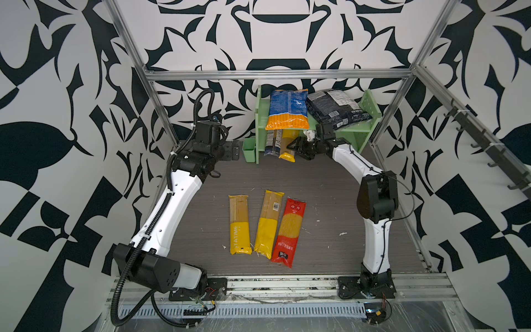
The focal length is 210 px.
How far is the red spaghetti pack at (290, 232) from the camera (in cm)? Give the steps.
Edges: (279, 229), (300, 234)
Real size ≈ 8.8 cm
Apparent size = sqrt((300 - 279)^2 + (234 - 229)^2) = 22 px
Distance from the camera = focal length * real size / apparent size = 210 * 8.8 / 22 = 84.0 cm
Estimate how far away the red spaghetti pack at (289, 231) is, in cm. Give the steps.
Edges: (281, 263), (297, 199)
Real size ≈ 28.1 cm
Apparent size = sqrt((297 - 281)^2 + (263 - 199)^2) = 66 px
Distance from the camera = focal length * real size / apparent size = 210 * 28.1 / 66 = 89.4 cm
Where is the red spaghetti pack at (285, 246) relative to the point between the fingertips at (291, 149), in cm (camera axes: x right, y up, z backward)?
-4.1, -39.0, 15.3
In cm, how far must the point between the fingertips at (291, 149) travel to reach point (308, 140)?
10.3
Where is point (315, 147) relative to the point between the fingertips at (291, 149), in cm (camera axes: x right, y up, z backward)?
8.5, 0.2, 11.7
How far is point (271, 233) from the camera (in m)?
0.86
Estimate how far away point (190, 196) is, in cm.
48.9
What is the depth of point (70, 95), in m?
0.60
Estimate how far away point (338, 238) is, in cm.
87.4
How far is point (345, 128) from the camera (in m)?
0.88
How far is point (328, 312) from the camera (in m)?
0.71
